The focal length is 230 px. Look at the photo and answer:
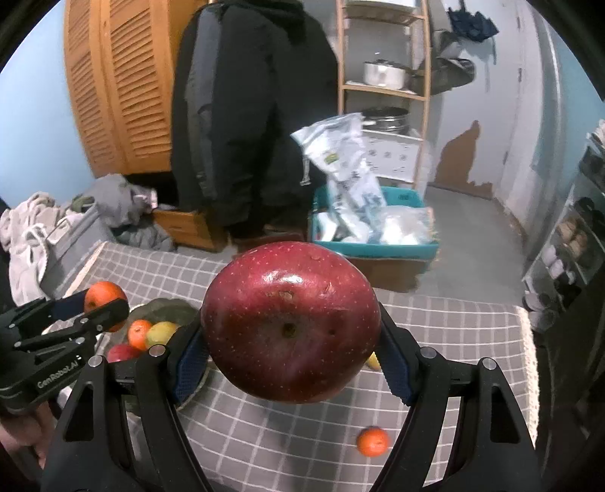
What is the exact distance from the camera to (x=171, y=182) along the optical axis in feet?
3.33

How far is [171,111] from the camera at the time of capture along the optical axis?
0.57 metres

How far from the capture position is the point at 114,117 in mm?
644

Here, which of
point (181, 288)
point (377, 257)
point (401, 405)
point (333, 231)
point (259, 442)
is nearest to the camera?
point (259, 442)

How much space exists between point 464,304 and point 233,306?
0.47 metres

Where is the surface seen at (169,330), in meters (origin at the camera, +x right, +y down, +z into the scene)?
(-0.209, 0.146, 0.338)

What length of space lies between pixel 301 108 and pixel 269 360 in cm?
63.1

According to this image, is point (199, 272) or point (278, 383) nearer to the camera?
point (278, 383)

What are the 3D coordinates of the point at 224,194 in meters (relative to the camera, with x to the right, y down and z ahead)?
(-0.196, -0.144, 0.639)

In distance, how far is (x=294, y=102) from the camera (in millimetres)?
539

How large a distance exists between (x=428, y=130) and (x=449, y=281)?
27.39 inches

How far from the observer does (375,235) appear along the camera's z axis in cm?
60.3

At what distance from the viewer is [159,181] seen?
3.268ft

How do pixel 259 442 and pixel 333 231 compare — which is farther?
pixel 333 231

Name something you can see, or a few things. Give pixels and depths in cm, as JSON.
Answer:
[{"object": "yellow-green fruit", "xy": [160, 332], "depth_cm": 32.7}, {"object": "big red apple", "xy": [291, 321], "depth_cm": 7.8}]

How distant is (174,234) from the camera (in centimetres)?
102.4

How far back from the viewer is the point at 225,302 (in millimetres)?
81

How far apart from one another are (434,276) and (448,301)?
612 mm
